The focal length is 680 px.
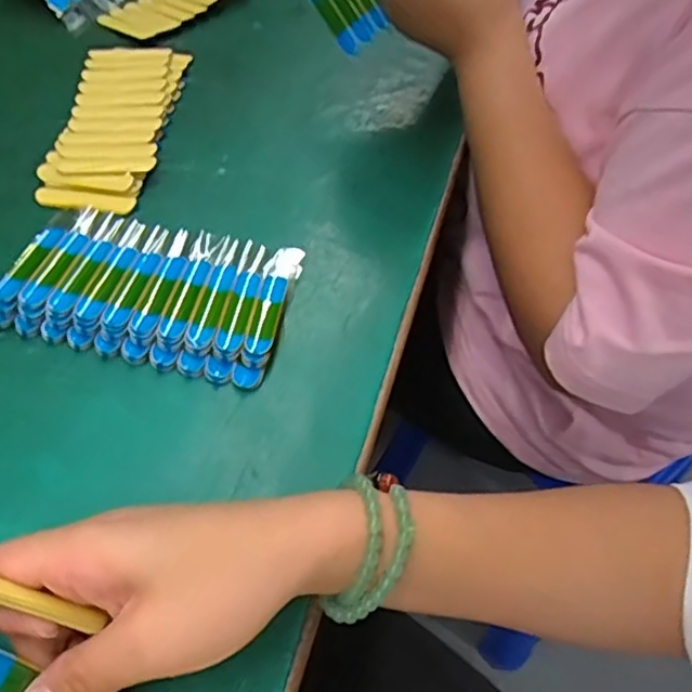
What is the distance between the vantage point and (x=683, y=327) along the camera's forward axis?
0.379 metres

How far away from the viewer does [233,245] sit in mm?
417

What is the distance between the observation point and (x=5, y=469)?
0.319 metres

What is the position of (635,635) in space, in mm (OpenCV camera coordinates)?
(134, 135, 322)

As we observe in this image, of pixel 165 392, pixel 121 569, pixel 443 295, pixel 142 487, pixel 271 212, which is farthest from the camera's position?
pixel 443 295

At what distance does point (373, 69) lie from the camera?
547 millimetres

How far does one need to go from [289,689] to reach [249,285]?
0.694ft

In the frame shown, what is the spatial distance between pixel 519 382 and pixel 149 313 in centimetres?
33.9

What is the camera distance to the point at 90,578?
0.229 metres

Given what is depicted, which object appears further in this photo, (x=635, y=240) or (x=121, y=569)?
(x=635, y=240)

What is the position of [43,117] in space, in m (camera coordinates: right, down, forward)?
(-0.214, -0.162, 0.478)

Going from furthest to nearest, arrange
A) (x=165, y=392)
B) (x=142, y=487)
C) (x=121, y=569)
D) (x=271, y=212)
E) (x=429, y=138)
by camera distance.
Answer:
1. (x=429, y=138)
2. (x=271, y=212)
3. (x=165, y=392)
4. (x=142, y=487)
5. (x=121, y=569)

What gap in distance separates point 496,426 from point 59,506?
41.1 cm

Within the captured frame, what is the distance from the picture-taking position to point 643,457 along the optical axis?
0.612 m

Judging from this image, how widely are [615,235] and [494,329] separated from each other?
0.204m

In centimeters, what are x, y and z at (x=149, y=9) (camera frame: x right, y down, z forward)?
(-16.7, -28.7, 58.1)

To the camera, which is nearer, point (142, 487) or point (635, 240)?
point (142, 487)

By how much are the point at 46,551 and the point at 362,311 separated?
0.225 m

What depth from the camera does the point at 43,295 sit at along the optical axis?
366 millimetres

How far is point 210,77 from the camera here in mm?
532

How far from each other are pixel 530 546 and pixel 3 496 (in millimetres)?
239

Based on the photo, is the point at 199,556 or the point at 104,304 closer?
the point at 199,556

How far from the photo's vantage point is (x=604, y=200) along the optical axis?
387mm
